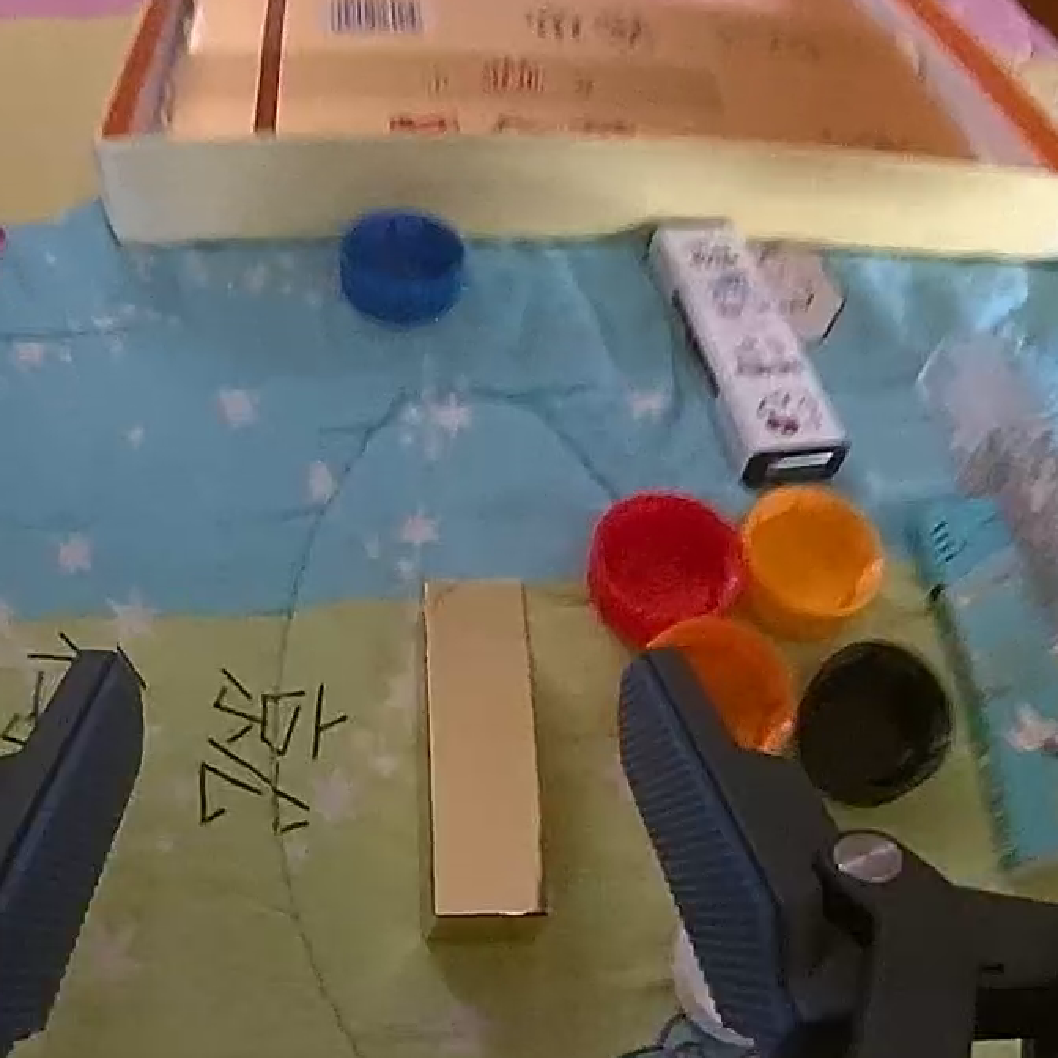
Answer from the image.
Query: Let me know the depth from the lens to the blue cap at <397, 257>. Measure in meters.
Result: 0.237 m
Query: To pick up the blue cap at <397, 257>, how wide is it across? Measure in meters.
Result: 0.030 m
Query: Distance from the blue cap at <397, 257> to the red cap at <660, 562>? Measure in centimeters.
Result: 10.1 cm
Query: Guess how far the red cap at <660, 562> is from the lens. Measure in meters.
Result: 0.183 m
